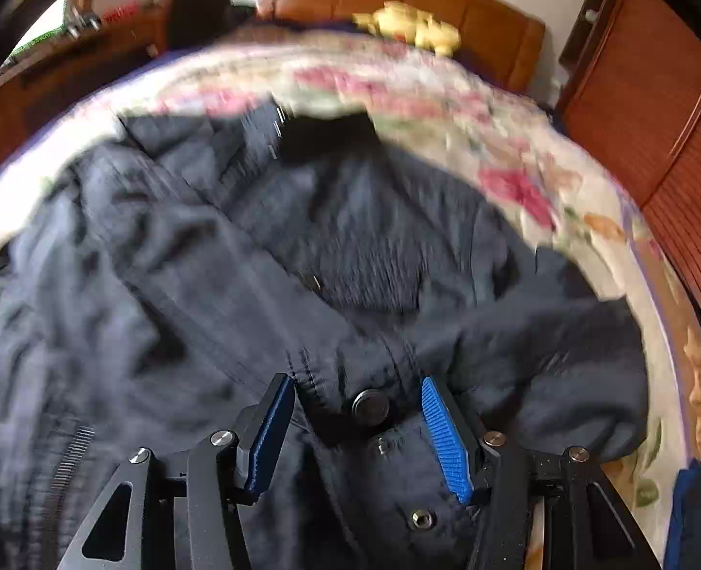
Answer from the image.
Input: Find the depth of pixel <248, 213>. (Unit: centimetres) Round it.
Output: 26
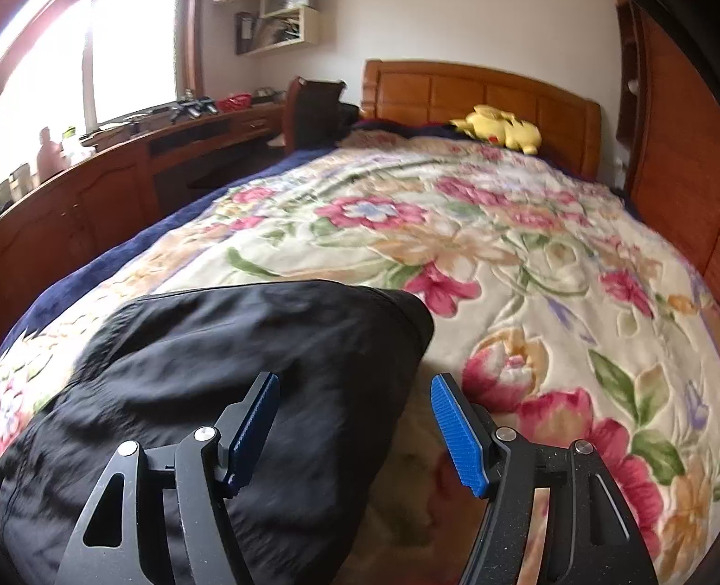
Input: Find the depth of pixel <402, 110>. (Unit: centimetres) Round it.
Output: 141
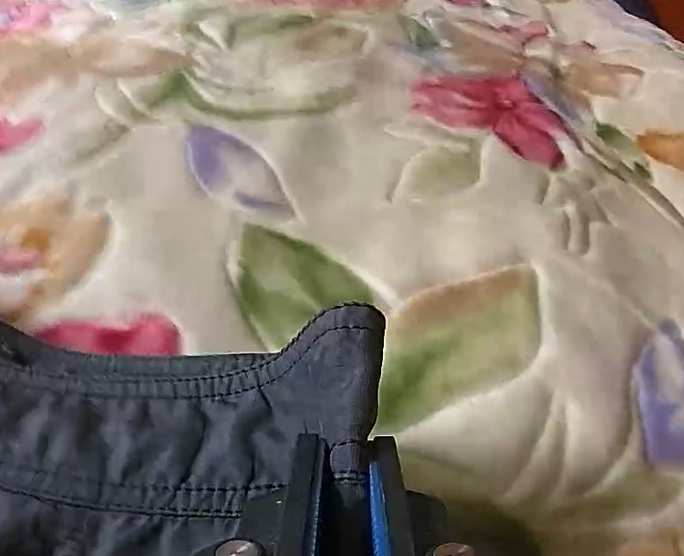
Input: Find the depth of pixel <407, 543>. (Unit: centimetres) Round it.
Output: 8
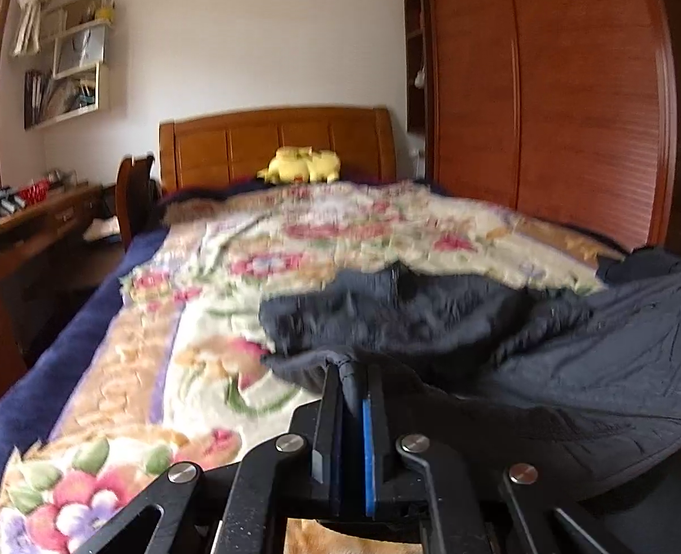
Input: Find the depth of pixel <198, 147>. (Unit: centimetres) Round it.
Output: 178
